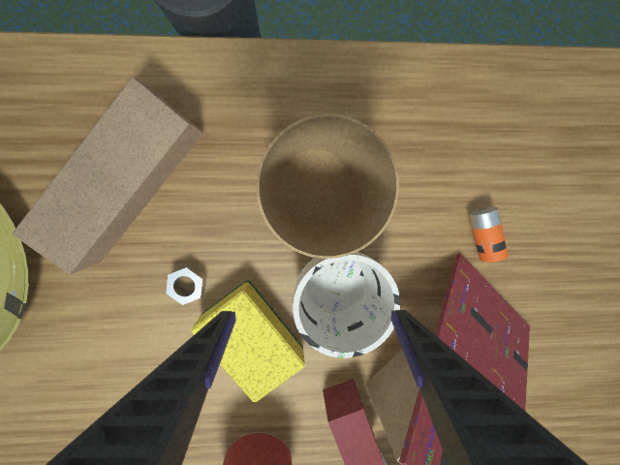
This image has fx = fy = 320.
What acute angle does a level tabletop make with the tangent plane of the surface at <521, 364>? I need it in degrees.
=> 42°.
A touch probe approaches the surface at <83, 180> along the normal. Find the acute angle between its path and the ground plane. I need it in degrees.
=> 90°.
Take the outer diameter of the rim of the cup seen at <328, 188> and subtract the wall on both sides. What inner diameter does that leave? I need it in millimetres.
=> 90 millimeters.
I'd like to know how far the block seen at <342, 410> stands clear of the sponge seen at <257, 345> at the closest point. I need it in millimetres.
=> 52 millimeters.
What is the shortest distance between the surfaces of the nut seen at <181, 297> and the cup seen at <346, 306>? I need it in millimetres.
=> 89 millimeters.
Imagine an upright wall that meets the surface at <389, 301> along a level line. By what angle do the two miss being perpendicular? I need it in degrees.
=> 87°.
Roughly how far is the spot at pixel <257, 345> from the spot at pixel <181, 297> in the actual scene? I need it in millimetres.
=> 85 millimeters.
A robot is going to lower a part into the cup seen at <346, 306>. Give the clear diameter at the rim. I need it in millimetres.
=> 78 millimeters.
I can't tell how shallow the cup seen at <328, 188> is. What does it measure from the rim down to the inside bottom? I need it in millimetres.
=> 104 millimeters.
